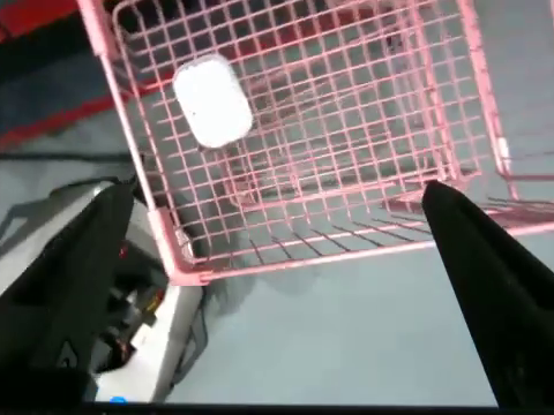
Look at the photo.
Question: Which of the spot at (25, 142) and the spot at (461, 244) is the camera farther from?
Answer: the spot at (25, 142)

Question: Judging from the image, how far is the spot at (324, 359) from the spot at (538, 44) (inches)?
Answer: 39.5 inches

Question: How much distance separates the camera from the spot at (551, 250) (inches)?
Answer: 42.2 inches

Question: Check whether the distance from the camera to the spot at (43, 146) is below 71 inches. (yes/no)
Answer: yes

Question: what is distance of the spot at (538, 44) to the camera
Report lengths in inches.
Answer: 39.5 inches

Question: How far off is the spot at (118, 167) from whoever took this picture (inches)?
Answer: 39.2 inches

